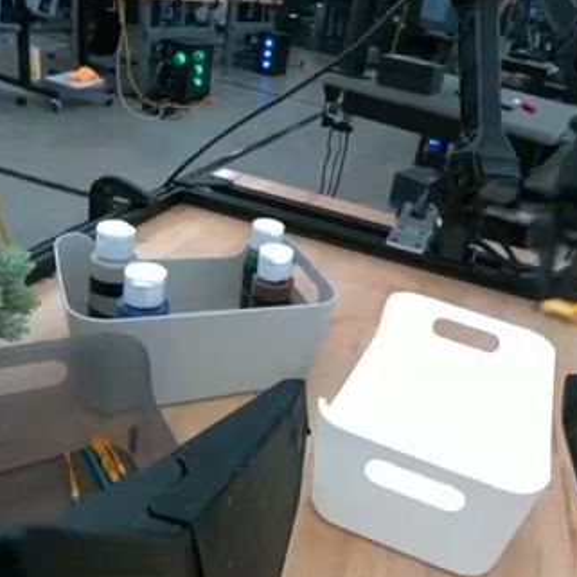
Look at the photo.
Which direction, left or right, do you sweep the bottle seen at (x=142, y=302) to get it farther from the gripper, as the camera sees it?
left
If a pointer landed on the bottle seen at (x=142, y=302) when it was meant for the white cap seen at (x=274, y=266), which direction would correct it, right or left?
right
